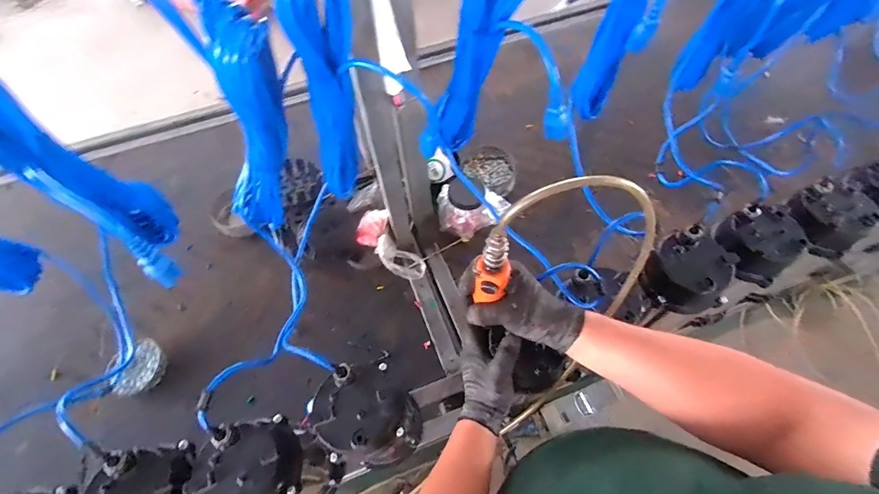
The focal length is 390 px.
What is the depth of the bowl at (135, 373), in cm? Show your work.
Edges: (112, 392), (166, 356)
Actual size ~ 13.4 cm
Size in the image = sqrt((166 - 112)**2 + (392 - 356)**2) = 65 px
Distance from the camera = focal length * actual size / size in the image = 390 * 13.4 / 65 = 80.4 cm
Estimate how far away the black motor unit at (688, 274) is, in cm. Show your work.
Edges: (709, 231), (648, 296)
Actual size ~ 14.1 cm
Size in the image = sqrt((709 - 648)**2 + (296 - 231)**2) = 89 px
Distance from the camera = focal length * actual size / size in the image = 390 * 14.1 / 89 = 61.8 cm
